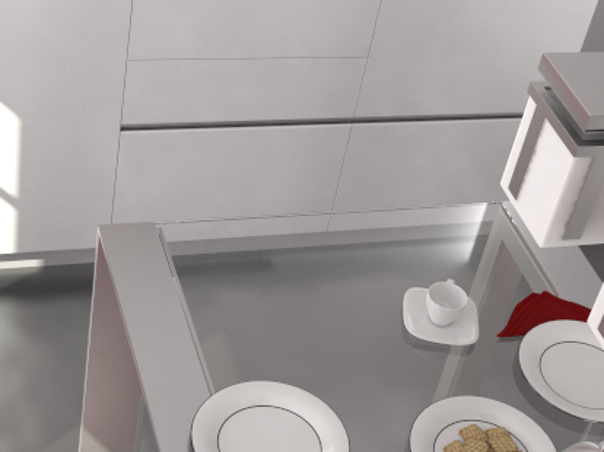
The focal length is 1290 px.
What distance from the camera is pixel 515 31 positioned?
3290 millimetres

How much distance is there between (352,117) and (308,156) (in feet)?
0.51

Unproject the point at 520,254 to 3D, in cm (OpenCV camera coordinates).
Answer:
(37, 5, 215)

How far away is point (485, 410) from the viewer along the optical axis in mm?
1844

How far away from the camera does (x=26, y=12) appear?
9.38 ft

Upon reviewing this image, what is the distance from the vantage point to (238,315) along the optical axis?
193 cm

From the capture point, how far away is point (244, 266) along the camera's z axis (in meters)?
2.02

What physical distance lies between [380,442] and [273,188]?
5.51ft

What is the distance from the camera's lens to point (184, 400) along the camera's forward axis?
5.84ft

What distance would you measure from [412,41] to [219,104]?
50cm

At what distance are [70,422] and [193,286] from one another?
1.18 meters

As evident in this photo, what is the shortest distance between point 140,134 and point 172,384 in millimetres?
1449

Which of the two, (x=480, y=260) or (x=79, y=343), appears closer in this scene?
(x=480, y=260)

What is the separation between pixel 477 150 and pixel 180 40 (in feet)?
3.09

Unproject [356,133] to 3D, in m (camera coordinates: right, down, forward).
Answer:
(0.14, -0.24, 3.36)

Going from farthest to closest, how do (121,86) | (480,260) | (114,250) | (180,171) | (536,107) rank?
(180,171) → (121,86) → (480,260) → (114,250) → (536,107)

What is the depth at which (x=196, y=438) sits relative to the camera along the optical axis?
1709 mm

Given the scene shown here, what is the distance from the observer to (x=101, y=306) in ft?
6.98

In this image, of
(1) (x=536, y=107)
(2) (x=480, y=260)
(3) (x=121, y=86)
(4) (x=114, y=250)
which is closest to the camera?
(1) (x=536, y=107)

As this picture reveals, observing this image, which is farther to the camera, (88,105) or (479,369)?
(88,105)

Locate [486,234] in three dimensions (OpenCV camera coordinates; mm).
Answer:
(313, 14, 2183)

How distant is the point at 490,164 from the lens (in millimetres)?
3573

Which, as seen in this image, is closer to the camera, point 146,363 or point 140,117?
point 146,363
